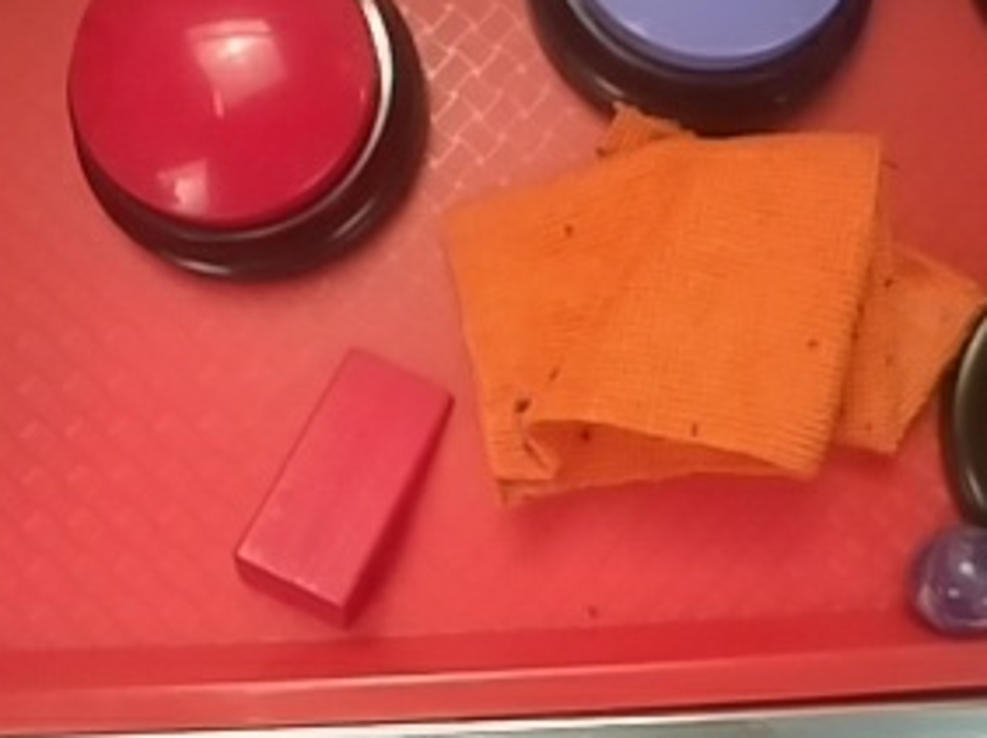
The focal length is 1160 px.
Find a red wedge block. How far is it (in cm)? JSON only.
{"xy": [348, 484], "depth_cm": 29.1}
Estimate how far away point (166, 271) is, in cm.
30.4
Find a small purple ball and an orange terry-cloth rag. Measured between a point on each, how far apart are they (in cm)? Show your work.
Small purple ball: at (964, 582), depth ~ 27.8 cm
Orange terry-cloth rag: at (694, 309), depth ~ 25.4 cm
Gap in the image plane ~ 9.3 cm
Depth gap = 27.8 - 25.4 = 2.4 cm
Total distance = sqrt(gap in the image plane**2 + depth gap**2) = sqrt(9.3**2 + 2.4**2) = 9.6 cm
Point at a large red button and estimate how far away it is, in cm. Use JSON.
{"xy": [232, 89], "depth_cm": 26.6}
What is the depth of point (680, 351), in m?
0.251
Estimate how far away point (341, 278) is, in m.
0.302
